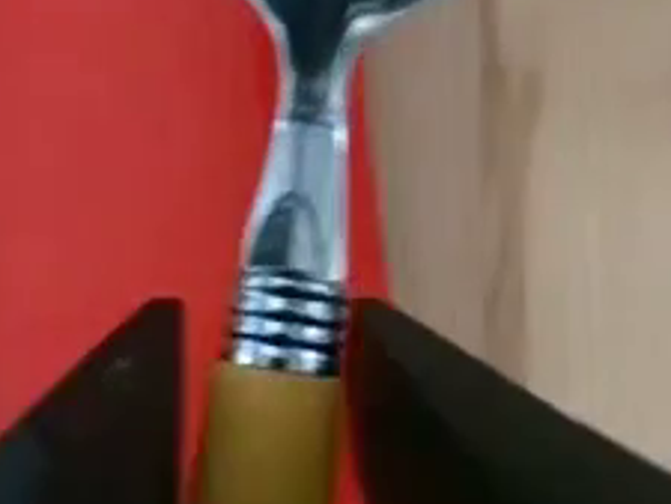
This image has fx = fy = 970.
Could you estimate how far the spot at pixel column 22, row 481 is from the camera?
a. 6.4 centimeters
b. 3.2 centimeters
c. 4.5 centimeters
a. 6.4 centimeters
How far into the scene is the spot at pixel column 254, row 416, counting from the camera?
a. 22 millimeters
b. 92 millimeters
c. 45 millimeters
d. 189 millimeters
b. 92 millimeters
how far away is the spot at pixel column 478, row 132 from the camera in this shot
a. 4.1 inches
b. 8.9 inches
b. 8.9 inches
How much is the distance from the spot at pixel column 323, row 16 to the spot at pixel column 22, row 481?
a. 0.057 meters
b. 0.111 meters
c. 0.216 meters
a. 0.057 meters
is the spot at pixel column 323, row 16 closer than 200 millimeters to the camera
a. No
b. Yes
b. Yes
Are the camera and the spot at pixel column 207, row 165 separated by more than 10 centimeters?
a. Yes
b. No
a. Yes
